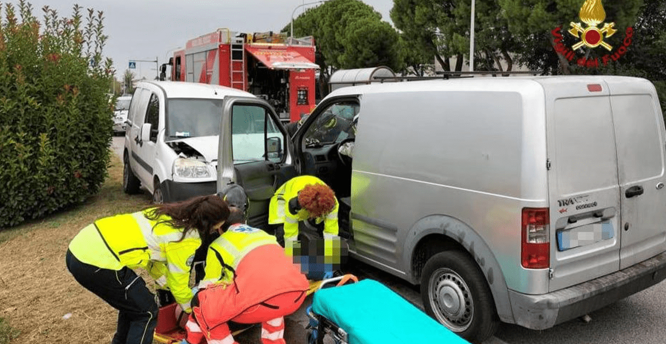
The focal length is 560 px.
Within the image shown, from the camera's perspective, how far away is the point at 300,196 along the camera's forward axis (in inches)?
167

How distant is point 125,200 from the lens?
28.7ft

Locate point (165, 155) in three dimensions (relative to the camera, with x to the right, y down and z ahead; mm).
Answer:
(-2106, -206, 7010)

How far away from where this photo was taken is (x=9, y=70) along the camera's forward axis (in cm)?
697

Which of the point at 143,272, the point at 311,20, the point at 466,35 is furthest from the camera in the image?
the point at 311,20

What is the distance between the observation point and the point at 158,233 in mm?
3133

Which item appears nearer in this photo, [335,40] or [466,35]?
[466,35]

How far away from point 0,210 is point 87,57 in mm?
2412

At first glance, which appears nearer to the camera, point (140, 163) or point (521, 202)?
point (521, 202)

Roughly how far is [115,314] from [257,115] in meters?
2.15

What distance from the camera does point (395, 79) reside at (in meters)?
4.75

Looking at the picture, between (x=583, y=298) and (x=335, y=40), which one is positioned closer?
(x=583, y=298)

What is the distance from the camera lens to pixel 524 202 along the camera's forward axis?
3267 mm

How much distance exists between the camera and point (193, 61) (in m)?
15.7

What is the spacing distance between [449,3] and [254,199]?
23084 mm

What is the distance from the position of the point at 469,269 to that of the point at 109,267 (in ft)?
7.23

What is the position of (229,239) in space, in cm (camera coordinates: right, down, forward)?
(-59, 38, 315)

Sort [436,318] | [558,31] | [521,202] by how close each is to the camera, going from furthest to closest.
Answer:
[558,31], [436,318], [521,202]

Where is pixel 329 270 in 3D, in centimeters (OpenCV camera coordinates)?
(-2, 78, 439)

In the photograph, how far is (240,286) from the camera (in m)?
2.93

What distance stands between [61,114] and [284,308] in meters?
5.53

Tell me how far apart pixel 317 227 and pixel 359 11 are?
113 ft

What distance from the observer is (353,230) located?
476 cm
